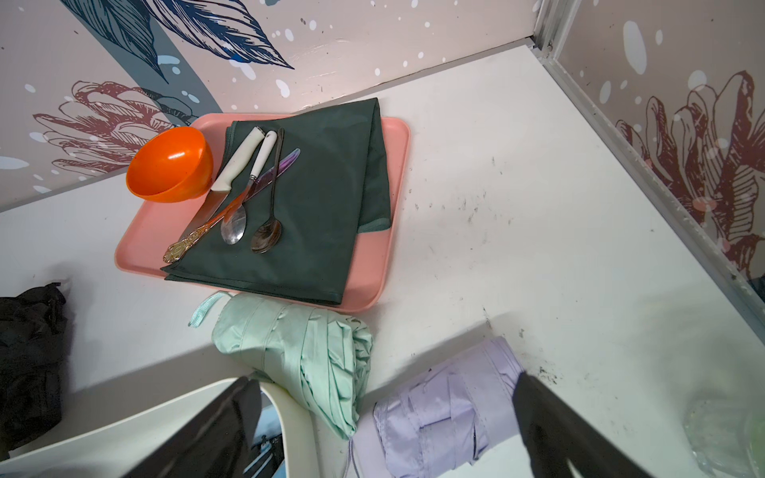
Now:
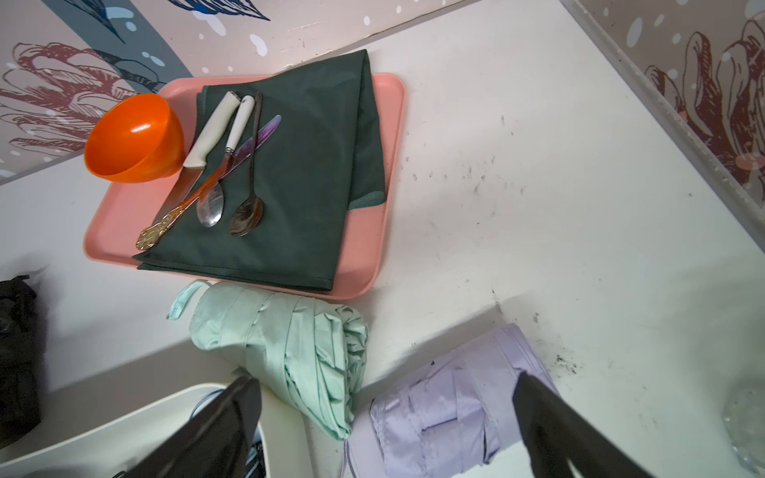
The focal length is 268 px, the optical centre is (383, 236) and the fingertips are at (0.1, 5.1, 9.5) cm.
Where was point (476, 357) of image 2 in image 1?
[468, 364]
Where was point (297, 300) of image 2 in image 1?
[311, 310]
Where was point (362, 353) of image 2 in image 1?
[367, 360]
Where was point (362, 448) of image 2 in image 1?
[365, 446]
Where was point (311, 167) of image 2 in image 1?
[325, 195]
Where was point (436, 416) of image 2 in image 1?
[432, 415]
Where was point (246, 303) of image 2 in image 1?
[266, 311]
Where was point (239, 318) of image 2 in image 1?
[259, 324]
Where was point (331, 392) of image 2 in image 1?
[341, 392]
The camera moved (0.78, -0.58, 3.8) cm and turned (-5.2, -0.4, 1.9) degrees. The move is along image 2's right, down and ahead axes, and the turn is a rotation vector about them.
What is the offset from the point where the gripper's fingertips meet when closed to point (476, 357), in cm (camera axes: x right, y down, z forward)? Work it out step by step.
Match in image 1: (468, 364)
Lens distortion: small, but non-square pixels can throw off triangulation
Depth: about 19.9 cm
Right of the camera: about 6.9 cm
Down from the camera: about 8.4 cm
From the fingertips = (right, down, depth) - fingertips = (6.9, 8.4, 19.9) - (0.1, 5.1, 9.5) = (6.8, 3.3, 10.4) cm
Between the fingers? no
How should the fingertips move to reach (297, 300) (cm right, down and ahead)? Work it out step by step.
Match in image 1: (311, 310)
Lens distortion: small
Corrected for the turn = (311, 310) rotated by (5.2, 0.4, -1.9) degrees = (317, 287)
Parallax in x = 317 - 297 = 20 px
Pixels from centre = 317 - 383 = -66 px
Depth = (focal length * move right - pixels from centre * move ahead) / parallax = (268 * 0.78 - (-66) * 3.8) / 20 = (209.04 - (-250.8)) / 20 = 459.84 / 20 = 23.0 cm
Right of the camera: about -7.4 cm
Down from the camera: about 5.1 cm
From the fingertips = (right, down, depth) - fingertips = (-7.4, 5.1, 23.0) - (0.1, 5.1, 9.5) = (-7.5, 0.0, 13.5) cm
Between the fingers? no
